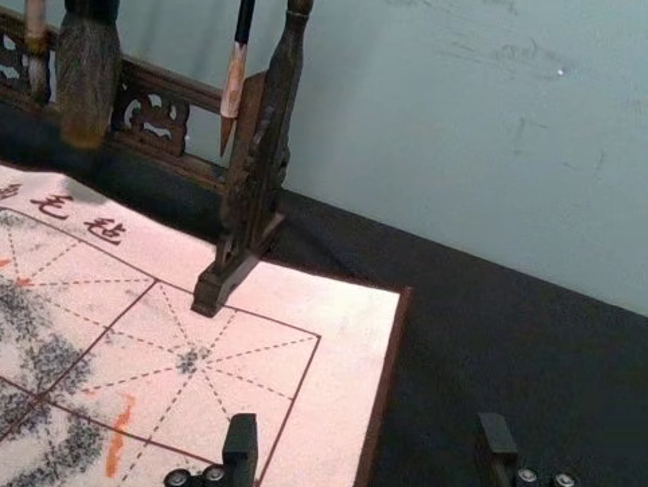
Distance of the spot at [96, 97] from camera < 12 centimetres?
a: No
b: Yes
a: No
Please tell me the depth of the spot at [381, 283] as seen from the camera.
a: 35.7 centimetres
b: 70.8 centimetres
a: 35.7 centimetres
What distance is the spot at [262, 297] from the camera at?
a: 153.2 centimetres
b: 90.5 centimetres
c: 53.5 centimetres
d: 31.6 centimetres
d: 31.6 centimetres
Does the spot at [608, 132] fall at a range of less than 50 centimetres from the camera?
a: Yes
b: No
a: Yes
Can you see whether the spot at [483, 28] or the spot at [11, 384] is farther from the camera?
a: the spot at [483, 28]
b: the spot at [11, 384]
a: the spot at [483, 28]
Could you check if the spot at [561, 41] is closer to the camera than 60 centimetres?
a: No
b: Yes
b: Yes
